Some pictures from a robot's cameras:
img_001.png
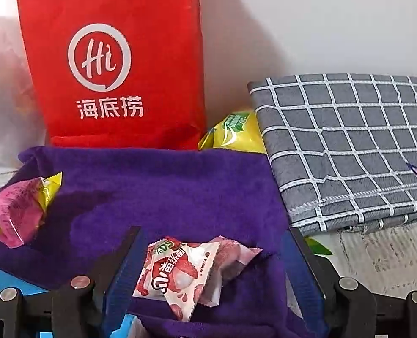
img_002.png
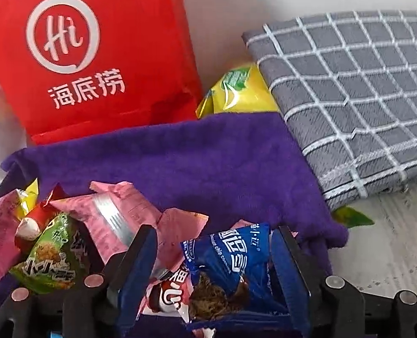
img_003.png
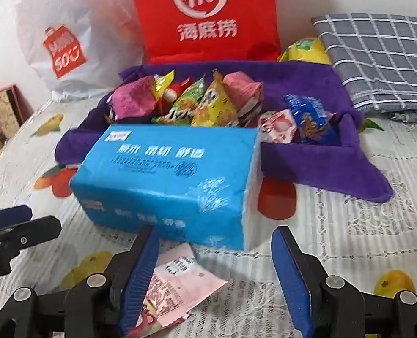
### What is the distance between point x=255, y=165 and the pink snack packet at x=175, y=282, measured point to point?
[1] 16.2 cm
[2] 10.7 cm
2

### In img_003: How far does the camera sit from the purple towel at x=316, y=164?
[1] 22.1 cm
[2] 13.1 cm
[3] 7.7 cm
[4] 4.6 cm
1

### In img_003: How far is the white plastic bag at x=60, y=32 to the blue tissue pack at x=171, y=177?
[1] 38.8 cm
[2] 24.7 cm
1

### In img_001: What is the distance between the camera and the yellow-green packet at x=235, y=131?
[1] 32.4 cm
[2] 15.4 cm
1

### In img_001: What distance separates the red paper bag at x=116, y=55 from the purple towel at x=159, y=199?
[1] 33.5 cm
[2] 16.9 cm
2

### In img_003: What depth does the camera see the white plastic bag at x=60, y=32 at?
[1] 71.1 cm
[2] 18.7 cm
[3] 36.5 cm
3

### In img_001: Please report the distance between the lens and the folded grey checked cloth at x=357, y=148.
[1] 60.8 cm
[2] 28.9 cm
2

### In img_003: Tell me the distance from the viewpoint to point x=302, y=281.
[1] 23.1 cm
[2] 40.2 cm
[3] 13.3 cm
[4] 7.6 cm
4

